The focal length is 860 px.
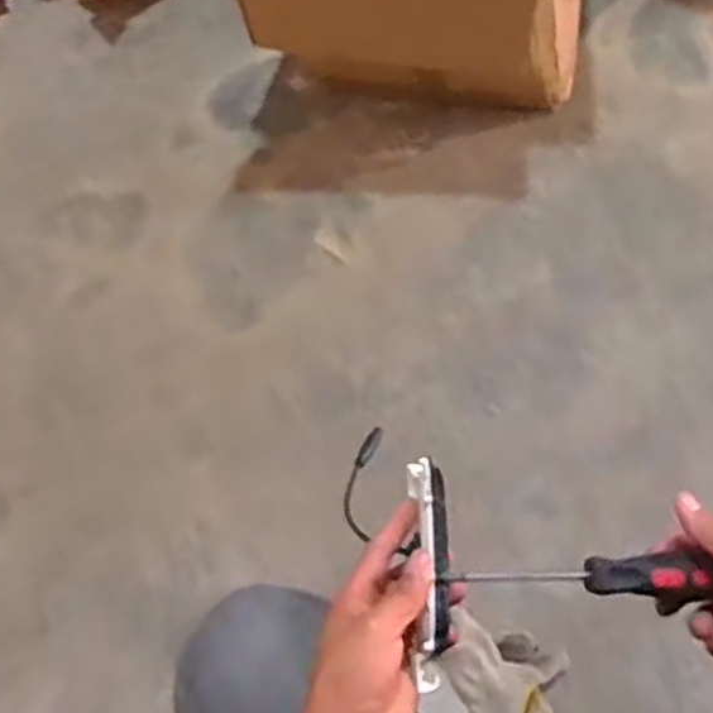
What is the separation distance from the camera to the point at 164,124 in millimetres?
1373

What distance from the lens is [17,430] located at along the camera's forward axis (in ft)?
3.881

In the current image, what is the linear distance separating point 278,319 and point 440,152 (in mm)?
346

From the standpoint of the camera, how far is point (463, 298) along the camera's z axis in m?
1.176

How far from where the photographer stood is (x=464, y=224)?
1.221 metres

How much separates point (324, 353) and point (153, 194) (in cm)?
39.8

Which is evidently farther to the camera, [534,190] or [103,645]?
[534,190]

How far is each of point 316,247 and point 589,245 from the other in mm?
386

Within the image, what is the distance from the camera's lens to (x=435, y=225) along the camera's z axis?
1224 mm

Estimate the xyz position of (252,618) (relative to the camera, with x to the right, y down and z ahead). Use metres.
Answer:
(-0.065, 0.168, 0.628)

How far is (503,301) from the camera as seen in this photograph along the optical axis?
1164mm

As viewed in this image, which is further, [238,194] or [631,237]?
[238,194]

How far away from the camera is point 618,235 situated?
1.151 meters

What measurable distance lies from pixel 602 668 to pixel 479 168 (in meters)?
0.670

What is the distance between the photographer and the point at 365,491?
1.078 m

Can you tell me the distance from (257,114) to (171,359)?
16.95 inches

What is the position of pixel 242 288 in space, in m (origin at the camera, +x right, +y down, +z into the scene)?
(-0.154, -0.101, 1.223)

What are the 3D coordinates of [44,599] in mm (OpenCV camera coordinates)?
(-346, 263, 1097)

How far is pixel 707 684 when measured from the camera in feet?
3.148

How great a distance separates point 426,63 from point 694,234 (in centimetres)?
44.1
